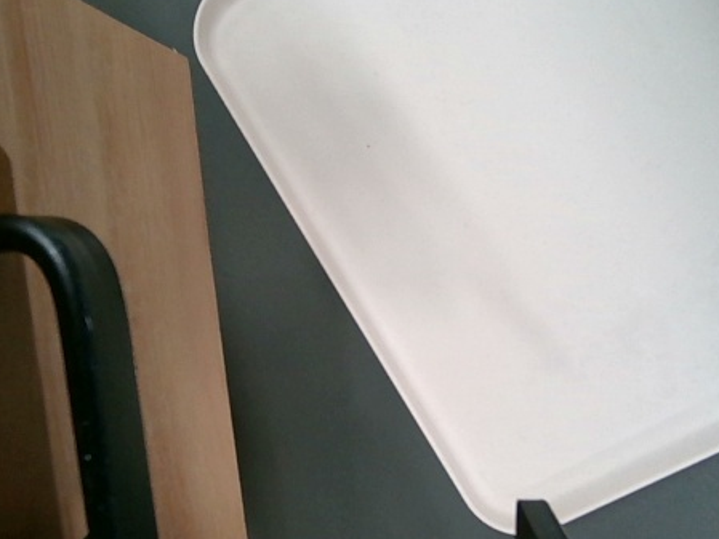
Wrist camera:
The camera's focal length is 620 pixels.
Seen from the wrist camera, the thin black handle at column 79, row 271 is offset from the fingertips by 4.4 centimeters left.
In the gripper's frame, the thin black handle at column 79, row 271 sits relative to its pointing line, up or down, at 6.3 centimeters up.
